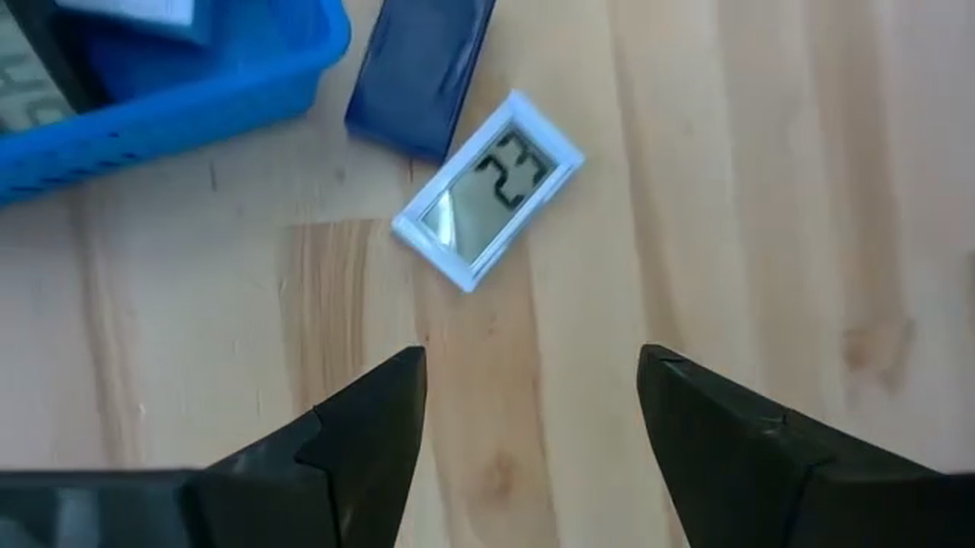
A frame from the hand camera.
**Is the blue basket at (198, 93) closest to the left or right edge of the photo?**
Left.

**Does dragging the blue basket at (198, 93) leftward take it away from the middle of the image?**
Yes.

